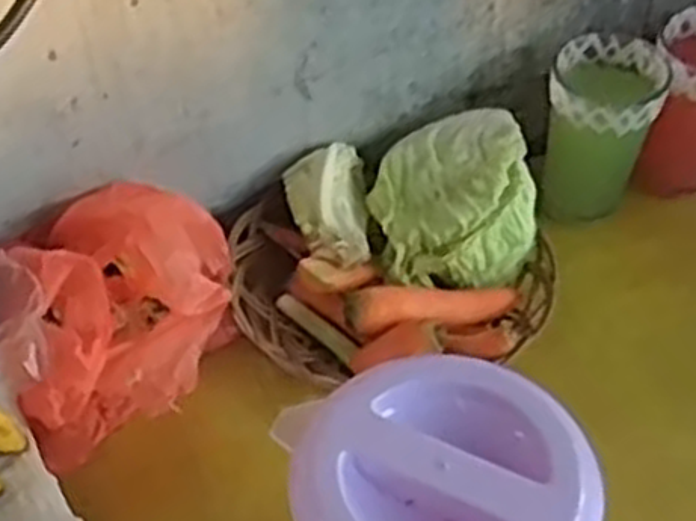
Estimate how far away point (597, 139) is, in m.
0.74
